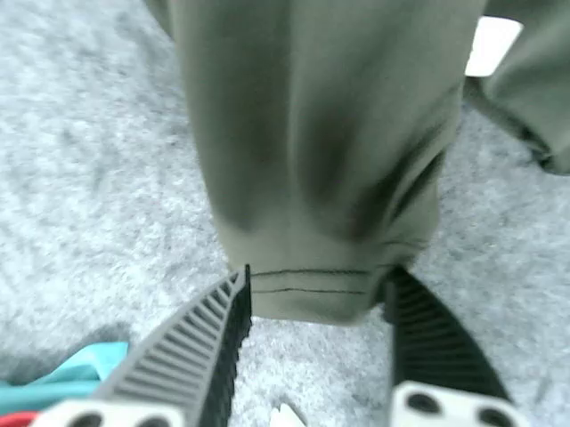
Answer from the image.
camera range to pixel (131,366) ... 3 in
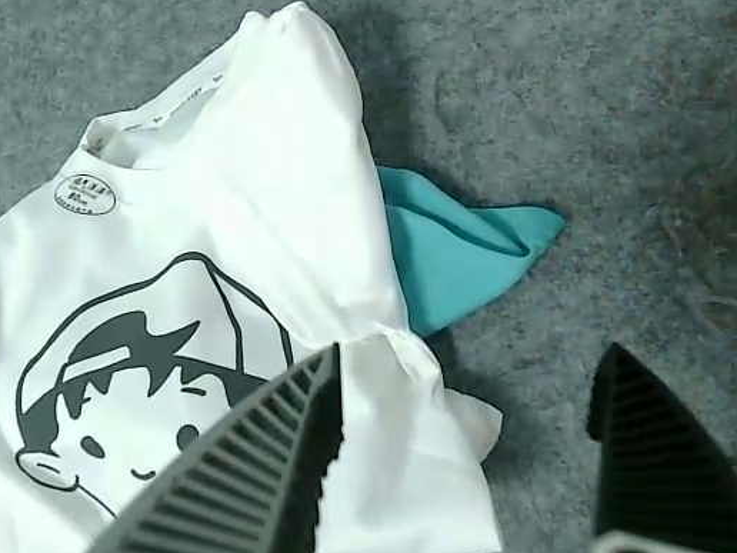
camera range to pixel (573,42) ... 11 in
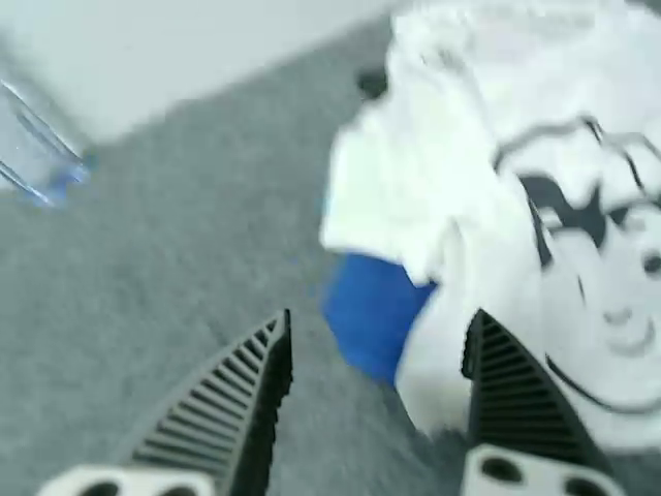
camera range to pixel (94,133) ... 19 in
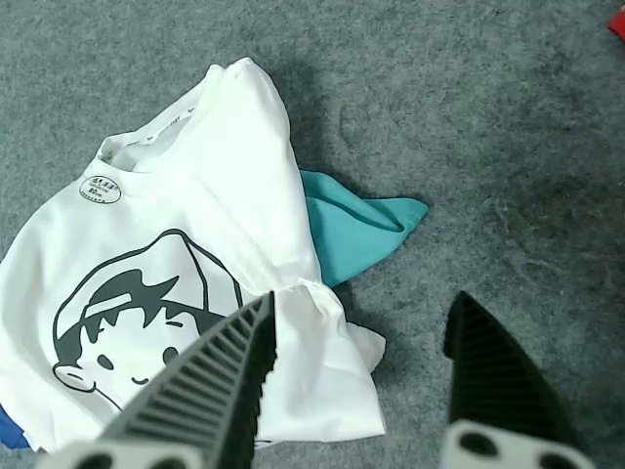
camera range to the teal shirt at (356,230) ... 11 in
